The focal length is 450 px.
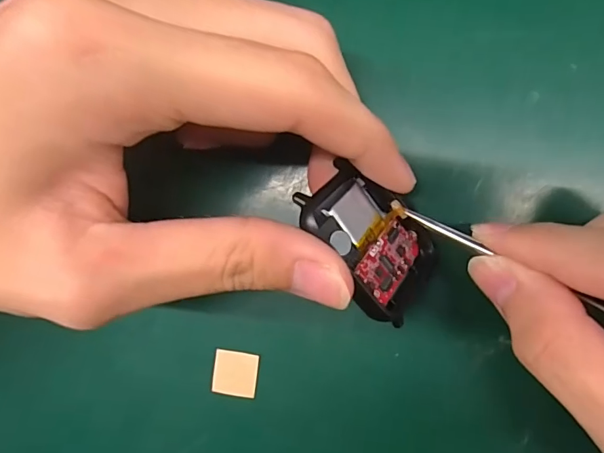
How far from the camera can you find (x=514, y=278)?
0.380ft

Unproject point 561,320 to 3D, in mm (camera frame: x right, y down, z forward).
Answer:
(65, 24, 103)

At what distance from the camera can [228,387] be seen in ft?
0.531

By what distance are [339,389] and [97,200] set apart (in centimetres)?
9.6

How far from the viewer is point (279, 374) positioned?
0.158 meters

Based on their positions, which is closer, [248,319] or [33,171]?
[33,171]

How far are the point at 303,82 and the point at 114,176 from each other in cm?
5.1

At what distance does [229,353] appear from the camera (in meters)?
0.161

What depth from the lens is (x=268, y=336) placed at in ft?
0.517

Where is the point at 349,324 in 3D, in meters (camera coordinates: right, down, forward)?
(0.017, 0.034, 0.152)

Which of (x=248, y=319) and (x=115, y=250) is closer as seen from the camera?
(x=115, y=250)

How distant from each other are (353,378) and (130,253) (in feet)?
0.280

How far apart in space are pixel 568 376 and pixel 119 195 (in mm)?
120

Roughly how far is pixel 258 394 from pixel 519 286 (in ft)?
0.320

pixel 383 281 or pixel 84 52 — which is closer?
pixel 84 52

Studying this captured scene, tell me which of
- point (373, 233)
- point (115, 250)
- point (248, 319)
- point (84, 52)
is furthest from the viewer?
point (248, 319)

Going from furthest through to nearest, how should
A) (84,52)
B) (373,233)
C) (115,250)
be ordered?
(373,233) → (115,250) → (84,52)

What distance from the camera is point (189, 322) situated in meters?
0.160

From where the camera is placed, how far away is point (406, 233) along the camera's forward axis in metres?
0.144

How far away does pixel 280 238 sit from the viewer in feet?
0.380

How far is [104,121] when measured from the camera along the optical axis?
0.098m

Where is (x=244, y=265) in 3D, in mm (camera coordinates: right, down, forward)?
(-14, 10, 117)

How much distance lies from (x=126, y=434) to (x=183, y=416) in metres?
0.023
